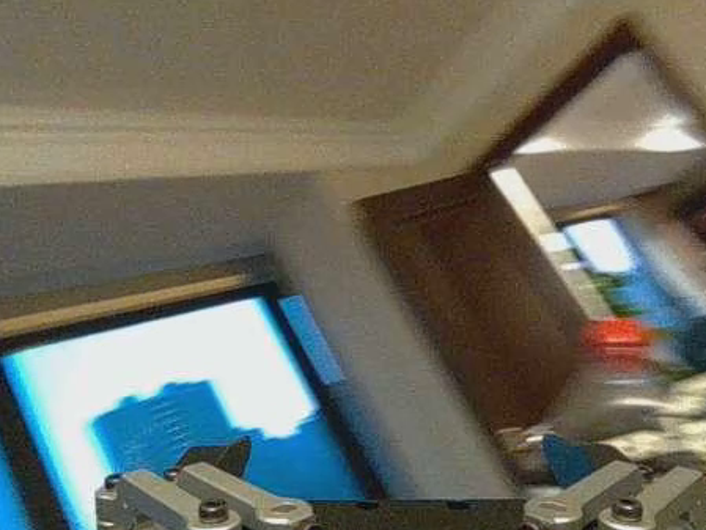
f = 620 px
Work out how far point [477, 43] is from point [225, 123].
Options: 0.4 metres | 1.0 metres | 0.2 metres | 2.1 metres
1.0 metres
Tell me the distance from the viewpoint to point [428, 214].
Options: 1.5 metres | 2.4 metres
2.4 metres
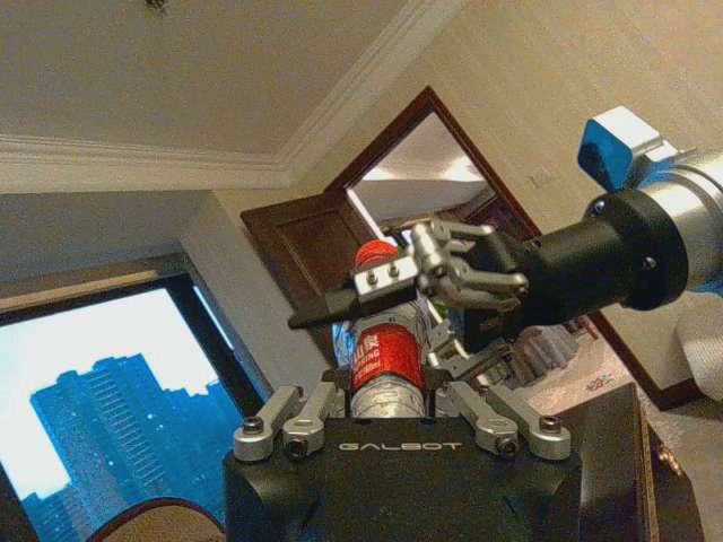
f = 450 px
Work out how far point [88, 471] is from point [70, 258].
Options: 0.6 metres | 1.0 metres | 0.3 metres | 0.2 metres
1.0 metres
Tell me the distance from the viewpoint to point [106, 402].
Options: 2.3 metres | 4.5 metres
2.3 metres
